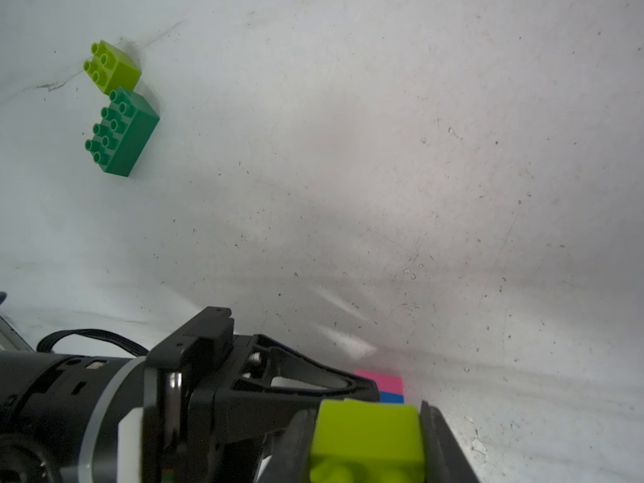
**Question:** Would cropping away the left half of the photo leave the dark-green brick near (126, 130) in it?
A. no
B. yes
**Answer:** A. no

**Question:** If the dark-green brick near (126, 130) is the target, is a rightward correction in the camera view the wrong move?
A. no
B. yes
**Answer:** B. yes

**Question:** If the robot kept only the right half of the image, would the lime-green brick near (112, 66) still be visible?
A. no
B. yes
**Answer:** A. no

